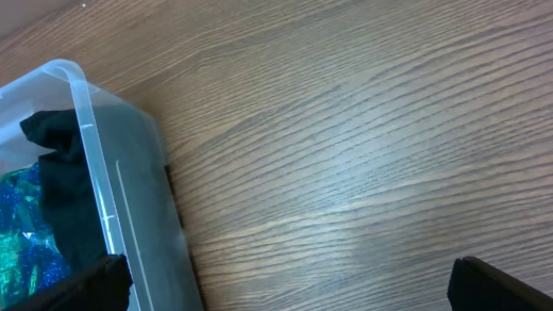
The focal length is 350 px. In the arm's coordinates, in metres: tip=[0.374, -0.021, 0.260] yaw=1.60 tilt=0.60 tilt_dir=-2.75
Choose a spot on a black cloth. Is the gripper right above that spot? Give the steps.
Black cloth: at (50, 127)
Going straight down, the gripper lands at: (352, 213)
Offset right in the picture: about -0.284 m
Offset up in the picture: about 0.082 m
Picture right, in the arm's axes = (cos(yaw), sin(yaw)) = (cos(1.60), sin(1.60)) = (-0.029, 1.000)
Picture up, in the arm's axes = (-sin(yaw), cos(yaw)) = (-1.000, -0.029)
Move = offset right * picture right + offset up * picture up = -0.284 * (-0.029, 1.000) + 0.082 * (-1.000, -0.029) = (-0.074, -0.286) m
Goal = tip + move = (0.374, -0.021) + (-0.074, -0.286) = (0.300, -0.307) m
Distance to move = sqrt((-0.074)^2 + (-0.286)^2) = 0.295 m
Lined up (within 0.02 m)? 0.295 >= 0.02, so no
